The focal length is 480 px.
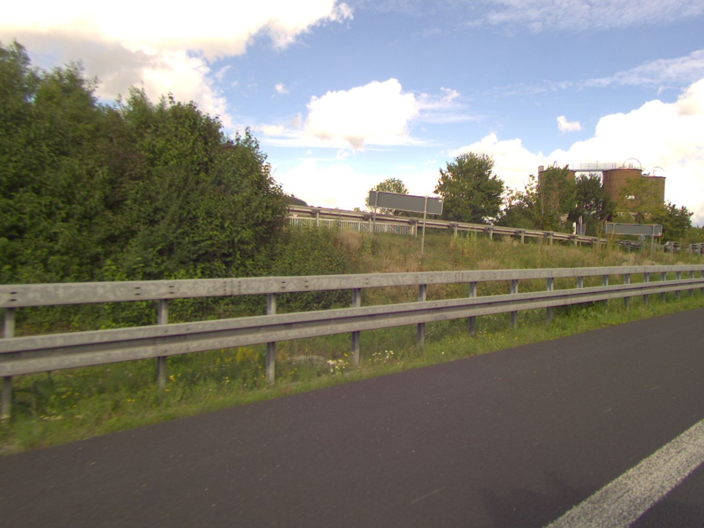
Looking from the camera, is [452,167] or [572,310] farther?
[452,167]

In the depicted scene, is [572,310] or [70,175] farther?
[572,310]

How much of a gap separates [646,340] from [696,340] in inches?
31.9

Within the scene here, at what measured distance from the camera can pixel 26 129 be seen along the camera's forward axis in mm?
7411

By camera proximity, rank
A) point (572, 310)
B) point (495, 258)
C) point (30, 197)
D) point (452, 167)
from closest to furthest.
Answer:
1. point (30, 197)
2. point (572, 310)
3. point (495, 258)
4. point (452, 167)

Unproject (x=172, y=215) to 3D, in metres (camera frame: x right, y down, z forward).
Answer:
(-3.13, -0.82, 8.57)

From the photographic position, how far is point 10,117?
7426mm

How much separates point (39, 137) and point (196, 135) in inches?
103

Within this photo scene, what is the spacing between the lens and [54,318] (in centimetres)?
720

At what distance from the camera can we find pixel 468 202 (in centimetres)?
3936

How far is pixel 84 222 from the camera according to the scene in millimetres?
7994

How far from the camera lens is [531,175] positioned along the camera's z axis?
159ft

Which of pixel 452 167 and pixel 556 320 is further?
pixel 452 167

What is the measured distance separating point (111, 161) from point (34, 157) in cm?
109

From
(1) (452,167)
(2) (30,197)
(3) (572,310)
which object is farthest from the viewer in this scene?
(1) (452,167)

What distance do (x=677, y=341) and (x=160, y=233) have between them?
8946 millimetres

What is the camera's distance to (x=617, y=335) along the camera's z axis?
8.64 metres

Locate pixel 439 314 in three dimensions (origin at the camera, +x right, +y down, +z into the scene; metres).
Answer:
(1.36, 0.74, 7.41)

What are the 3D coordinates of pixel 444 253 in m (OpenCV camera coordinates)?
(3.08, -0.33, 16.02)

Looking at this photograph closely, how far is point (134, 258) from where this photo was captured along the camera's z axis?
7.63 meters

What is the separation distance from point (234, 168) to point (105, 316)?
357cm

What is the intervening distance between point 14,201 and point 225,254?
3.42 m

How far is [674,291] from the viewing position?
16.5 metres
